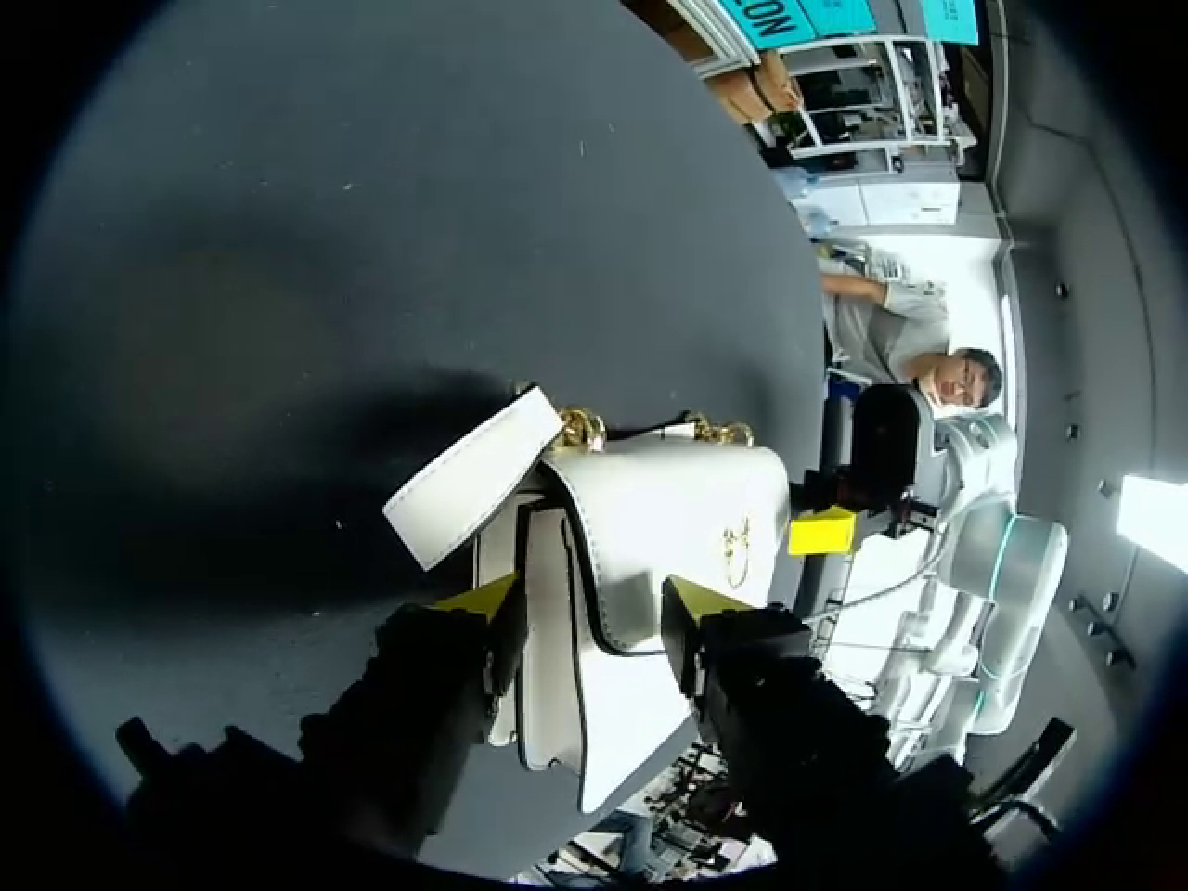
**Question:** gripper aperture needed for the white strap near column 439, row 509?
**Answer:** 18mm

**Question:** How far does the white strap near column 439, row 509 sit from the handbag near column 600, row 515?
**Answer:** 41mm

